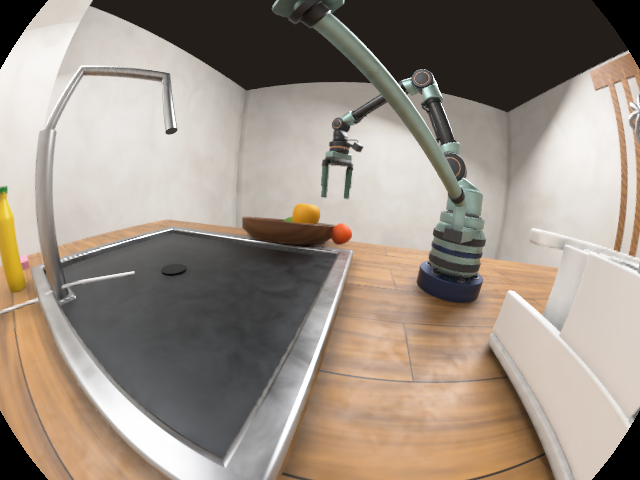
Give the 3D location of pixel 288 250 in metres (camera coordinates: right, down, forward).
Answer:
(-0.101, 0.034, 0.693)

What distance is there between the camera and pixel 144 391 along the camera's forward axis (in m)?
0.140

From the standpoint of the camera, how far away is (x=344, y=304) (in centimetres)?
40.5

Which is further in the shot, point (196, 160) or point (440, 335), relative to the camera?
point (196, 160)

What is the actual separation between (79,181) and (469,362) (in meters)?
1.993

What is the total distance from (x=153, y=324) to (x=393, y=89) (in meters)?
0.464

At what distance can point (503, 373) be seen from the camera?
191mm

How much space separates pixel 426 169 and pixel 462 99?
112.9cm

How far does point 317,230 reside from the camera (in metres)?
0.661

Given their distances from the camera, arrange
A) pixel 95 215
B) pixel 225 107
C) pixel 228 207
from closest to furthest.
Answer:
pixel 95 215
pixel 225 107
pixel 228 207

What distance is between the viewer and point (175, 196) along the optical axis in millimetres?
1779

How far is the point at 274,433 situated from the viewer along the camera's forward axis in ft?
0.408

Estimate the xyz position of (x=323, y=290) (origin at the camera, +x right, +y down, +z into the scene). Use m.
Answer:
(0.006, 0.093, 0.397)

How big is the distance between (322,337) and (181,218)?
7.193 feet

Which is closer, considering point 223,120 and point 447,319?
point 447,319

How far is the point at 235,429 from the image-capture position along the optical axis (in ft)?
0.446

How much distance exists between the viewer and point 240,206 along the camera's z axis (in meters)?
2.873

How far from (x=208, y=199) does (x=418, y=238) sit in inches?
99.61

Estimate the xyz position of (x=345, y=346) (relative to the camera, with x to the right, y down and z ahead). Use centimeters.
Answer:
(3.6, 15.2, 28.5)

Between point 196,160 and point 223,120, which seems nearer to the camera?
point 196,160

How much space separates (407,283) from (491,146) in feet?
8.983

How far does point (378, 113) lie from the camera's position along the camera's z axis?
2231 mm

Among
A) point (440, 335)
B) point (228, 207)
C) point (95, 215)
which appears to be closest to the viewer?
point (440, 335)
